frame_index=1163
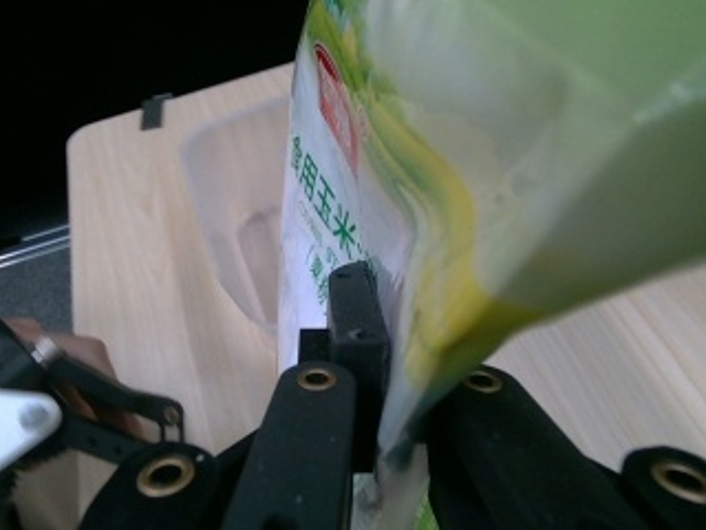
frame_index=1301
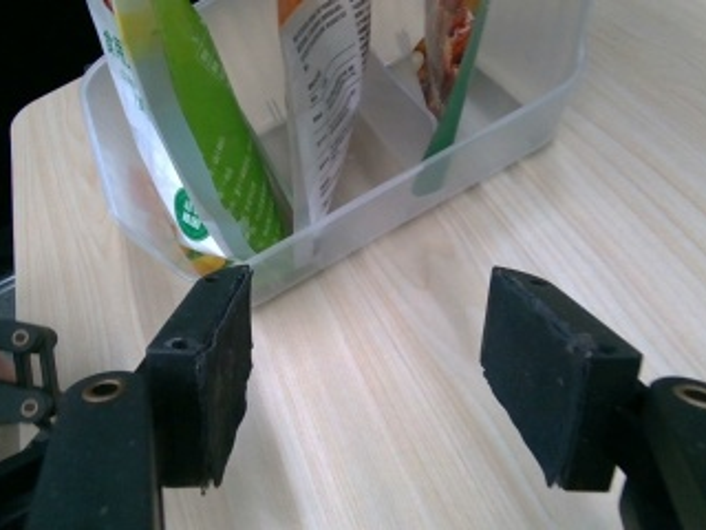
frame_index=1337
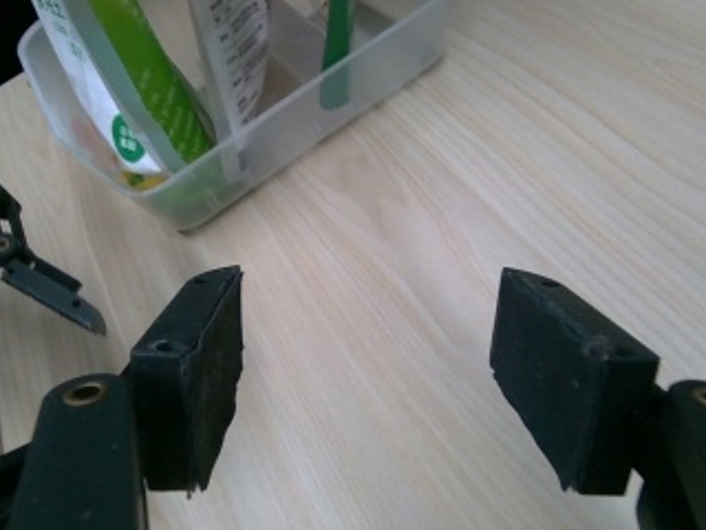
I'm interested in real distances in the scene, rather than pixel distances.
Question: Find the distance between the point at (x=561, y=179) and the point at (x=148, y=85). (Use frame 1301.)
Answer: 213 mm

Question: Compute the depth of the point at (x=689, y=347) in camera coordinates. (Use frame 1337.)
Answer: 203 mm

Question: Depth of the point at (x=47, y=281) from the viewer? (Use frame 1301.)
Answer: 308 mm

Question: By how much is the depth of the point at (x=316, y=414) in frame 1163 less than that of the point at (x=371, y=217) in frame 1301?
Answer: 178 mm

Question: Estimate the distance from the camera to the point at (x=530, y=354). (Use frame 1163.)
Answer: 314 mm

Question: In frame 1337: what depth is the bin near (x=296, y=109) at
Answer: 264 mm

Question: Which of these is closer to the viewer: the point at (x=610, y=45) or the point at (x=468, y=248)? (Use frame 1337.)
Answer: the point at (x=468, y=248)

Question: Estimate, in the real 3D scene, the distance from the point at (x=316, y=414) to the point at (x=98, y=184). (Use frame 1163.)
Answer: 432 mm

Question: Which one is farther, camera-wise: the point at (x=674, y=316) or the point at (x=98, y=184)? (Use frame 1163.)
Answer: the point at (x=98, y=184)

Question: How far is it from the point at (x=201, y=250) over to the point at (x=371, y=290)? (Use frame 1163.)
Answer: 304 mm

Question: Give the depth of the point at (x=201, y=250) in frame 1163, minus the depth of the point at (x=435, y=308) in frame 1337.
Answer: 138 mm

